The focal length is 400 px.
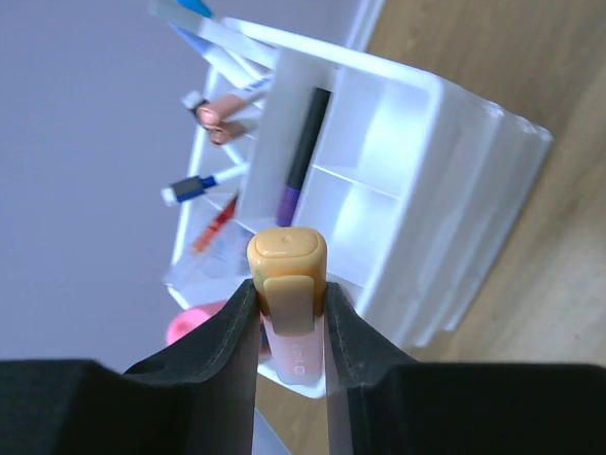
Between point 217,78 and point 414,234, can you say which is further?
point 217,78

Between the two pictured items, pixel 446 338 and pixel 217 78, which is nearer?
pixel 217 78

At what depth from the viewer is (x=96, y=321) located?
529 millimetres

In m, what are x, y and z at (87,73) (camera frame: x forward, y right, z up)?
(0.378, -0.199, 0.142)

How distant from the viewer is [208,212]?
1.100 feet

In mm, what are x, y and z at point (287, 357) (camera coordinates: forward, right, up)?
(171, -7, -56)

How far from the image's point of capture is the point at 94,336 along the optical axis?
0.539 m

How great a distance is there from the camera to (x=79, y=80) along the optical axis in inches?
14.83

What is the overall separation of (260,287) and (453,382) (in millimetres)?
99

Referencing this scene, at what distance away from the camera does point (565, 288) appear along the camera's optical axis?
14.67 inches

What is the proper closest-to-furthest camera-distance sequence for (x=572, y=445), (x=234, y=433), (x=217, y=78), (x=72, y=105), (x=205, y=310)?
(x=572, y=445), (x=234, y=433), (x=205, y=310), (x=217, y=78), (x=72, y=105)

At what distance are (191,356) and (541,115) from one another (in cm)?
41.5

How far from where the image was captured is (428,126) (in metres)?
0.224

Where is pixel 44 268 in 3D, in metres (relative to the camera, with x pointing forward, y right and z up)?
(0.447, -0.286, -0.045)

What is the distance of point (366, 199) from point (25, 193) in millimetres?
336

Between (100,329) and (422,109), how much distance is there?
0.501m

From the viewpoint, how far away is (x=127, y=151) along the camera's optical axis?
0.439m

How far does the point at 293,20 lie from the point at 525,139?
0.303 metres

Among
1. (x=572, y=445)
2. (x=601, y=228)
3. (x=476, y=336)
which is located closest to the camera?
(x=572, y=445)

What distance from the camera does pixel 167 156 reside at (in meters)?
0.473

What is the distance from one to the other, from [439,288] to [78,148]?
0.376 metres

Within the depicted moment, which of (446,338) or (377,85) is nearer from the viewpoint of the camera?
(377,85)

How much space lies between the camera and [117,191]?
45.6 cm
